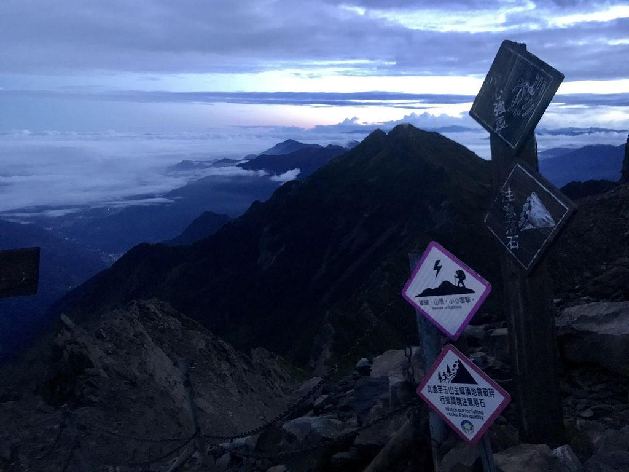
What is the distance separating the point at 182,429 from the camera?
496 inches

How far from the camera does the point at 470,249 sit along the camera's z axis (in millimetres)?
50750

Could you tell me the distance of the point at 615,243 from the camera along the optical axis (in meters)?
22.6

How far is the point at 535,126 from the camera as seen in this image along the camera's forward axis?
412 centimetres

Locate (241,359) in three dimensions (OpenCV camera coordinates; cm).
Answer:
(-286, 482, 2166)

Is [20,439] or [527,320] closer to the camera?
[527,320]

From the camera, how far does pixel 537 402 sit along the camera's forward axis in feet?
14.9

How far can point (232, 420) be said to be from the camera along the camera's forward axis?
13.9 metres

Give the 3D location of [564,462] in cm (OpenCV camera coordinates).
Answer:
(192, 174, 427)

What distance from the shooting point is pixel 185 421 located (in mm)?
12984

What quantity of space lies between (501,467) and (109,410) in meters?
10.1

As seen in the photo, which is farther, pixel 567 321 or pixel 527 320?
pixel 567 321

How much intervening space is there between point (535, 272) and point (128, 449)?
8.84 meters

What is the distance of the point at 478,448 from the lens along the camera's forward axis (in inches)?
158

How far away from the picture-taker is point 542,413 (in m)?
4.56

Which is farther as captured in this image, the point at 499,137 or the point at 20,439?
the point at 20,439

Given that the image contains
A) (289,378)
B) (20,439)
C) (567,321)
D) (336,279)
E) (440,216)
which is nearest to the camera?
(567,321)

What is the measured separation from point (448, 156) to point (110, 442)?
242ft

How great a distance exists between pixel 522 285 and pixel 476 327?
487cm

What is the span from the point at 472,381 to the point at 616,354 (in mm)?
3016

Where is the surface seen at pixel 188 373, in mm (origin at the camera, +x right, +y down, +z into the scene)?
(-1734, 1885, 7637)

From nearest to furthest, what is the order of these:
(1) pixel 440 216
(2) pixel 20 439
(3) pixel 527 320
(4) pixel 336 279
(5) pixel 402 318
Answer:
1. (3) pixel 527 320
2. (2) pixel 20 439
3. (5) pixel 402 318
4. (1) pixel 440 216
5. (4) pixel 336 279

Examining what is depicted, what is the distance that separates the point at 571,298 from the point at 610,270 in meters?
0.78
